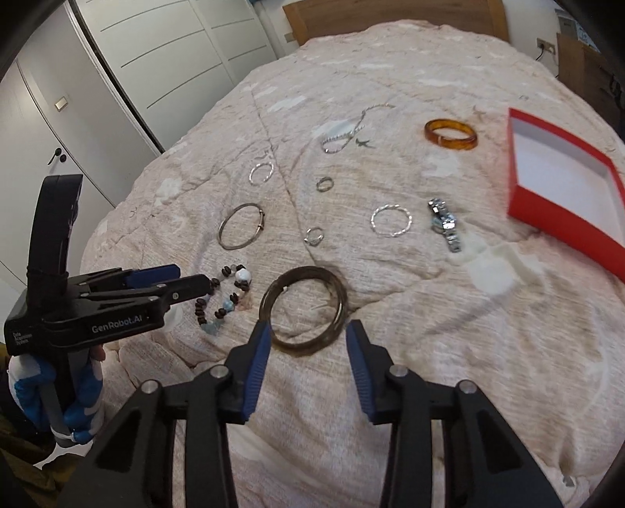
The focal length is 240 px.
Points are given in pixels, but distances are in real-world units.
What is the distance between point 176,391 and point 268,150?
0.359 meters

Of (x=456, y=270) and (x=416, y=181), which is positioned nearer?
(x=456, y=270)

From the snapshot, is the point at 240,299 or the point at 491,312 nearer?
the point at 491,312

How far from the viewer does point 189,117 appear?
1.018 meters

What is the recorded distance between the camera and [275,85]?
65.4 cm

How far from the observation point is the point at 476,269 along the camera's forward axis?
148mm

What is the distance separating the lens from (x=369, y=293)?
17.8 cm

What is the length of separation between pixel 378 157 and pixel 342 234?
0.383 ft

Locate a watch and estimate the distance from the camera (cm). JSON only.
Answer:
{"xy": [445, 225], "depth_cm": 18.2}

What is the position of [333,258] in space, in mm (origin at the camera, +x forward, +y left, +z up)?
(204, -21, 4)

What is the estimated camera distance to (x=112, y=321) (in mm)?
101

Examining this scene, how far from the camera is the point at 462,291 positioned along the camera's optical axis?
14.1 centimetres

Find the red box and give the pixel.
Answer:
[566,188]

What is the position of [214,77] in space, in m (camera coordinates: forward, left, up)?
(1.057, 0.580, 1.145)

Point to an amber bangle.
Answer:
(451, 134)

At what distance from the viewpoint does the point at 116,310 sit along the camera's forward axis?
0.104 meters

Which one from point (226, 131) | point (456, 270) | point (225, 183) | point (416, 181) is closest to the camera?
point (456, 270)

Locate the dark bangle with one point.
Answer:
(309, 311)

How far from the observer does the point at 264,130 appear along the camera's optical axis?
410 millimetres

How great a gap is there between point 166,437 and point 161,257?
1.022ft

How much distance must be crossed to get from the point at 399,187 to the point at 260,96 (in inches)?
26.12
